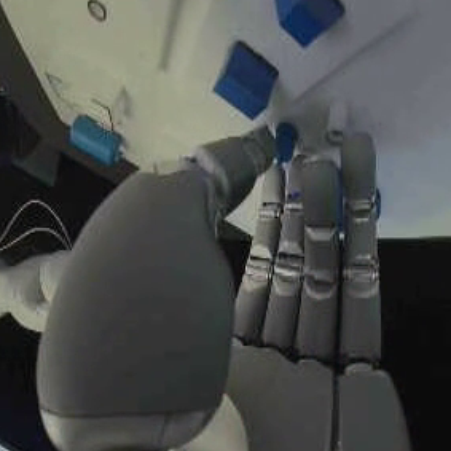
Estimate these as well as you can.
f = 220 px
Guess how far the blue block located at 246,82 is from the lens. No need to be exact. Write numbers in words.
Seventy-seven millimetres
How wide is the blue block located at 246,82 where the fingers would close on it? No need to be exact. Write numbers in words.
Nineteen millimetres
